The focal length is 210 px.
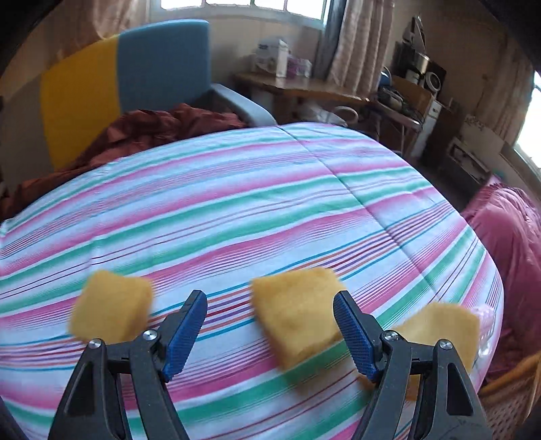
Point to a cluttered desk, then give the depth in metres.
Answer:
(304, 88), 0.643 metres

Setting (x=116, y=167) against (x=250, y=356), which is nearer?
(x=250, y=356)

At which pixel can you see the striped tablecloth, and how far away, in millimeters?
[237, 190], 237 millimeters

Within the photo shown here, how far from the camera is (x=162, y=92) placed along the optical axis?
56.5 cm

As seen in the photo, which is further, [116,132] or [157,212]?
[116,132]

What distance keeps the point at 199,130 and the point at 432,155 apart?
91.02 inches

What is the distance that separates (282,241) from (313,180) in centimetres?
11.7

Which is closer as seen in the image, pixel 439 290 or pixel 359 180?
pixel 439 290

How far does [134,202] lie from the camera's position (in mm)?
211

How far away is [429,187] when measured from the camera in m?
0.322

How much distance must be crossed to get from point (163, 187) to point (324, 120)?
0.762 meters

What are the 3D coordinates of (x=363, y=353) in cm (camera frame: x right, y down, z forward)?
(3.9, 4.9, 7.0)

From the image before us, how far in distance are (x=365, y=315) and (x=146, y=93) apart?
2.891 ft

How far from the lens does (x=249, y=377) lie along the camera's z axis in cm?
11.6

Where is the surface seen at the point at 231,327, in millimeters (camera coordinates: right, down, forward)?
(-27, 66, 139)

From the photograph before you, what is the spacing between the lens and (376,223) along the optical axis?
0.747 ft

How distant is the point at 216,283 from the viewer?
0.161m

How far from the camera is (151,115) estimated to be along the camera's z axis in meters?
0.387

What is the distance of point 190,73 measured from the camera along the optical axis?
1.869 feet
